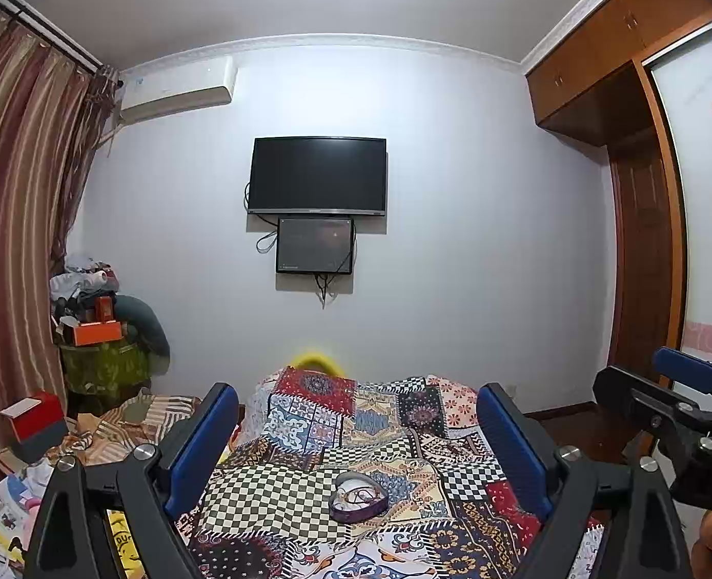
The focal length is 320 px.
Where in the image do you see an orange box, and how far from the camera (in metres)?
[95,331], 1.135 metres

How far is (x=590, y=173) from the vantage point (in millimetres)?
1730

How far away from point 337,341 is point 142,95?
2.058 m

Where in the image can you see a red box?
(31, 418)

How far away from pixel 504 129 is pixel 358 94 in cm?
95.0

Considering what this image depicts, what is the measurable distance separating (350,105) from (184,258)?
130.0 cm

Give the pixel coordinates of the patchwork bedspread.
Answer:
(382,575)

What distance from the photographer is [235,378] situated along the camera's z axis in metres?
1.664

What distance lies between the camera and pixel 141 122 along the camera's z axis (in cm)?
155.3

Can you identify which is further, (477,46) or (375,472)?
(477,46)

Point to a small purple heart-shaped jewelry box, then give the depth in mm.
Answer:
(359, 497), 442 mm

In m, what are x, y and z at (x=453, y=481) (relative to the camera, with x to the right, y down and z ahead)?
(0.180, 0.351, 0.482)

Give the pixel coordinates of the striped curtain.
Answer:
[3,257]

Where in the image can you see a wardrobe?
(705, 226)

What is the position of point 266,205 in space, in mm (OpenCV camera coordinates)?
(-466, -440, 1559)

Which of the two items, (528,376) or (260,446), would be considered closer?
(260,446)

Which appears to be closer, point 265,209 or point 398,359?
point 265,209

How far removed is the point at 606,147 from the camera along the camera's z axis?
5.414 feet

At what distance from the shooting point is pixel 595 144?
1697 mm

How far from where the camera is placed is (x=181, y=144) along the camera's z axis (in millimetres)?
1581

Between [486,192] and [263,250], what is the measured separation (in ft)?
4.328

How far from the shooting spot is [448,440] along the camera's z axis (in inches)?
29.55

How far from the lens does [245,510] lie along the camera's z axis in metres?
0.398
